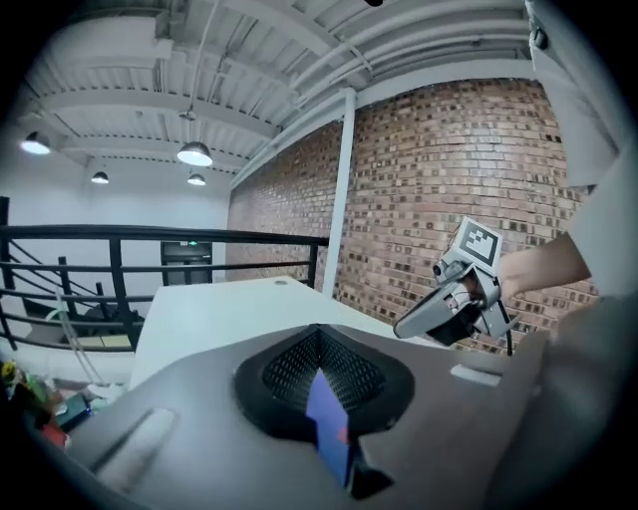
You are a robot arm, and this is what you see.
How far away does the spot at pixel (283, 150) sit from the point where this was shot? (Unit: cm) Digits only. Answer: 226.4
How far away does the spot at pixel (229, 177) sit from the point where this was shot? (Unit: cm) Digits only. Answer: 493.5
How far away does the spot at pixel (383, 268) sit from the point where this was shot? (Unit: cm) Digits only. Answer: 109.7
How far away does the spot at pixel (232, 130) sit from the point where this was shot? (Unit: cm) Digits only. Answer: 241.4
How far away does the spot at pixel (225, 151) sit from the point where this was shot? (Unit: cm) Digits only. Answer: 329.4
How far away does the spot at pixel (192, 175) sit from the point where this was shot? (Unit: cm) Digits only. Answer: 309.4
